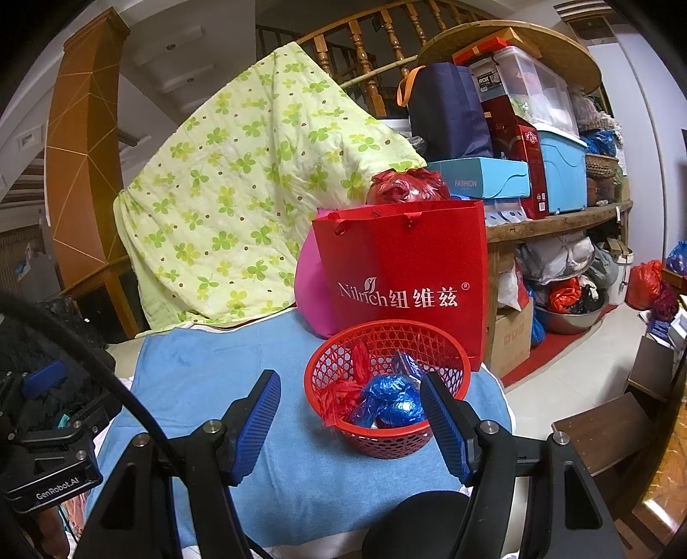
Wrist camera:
Question: In the actual world, the surface at (529, 417) is how far from the surface at (317, 499)? (in meters)
Answer: 0.911

Question: depth of the surface at (317, 499)
(in meters)
Answer: 0.309

Question: which is deeper the surface at (533, 390) or the surface at (283, 252)
Answer: surface at (283, 252)

Question: Which has the larger depth value, the surface at (529, 417) or the surface at (267, 234)?
Answer: surface at (267, 234)

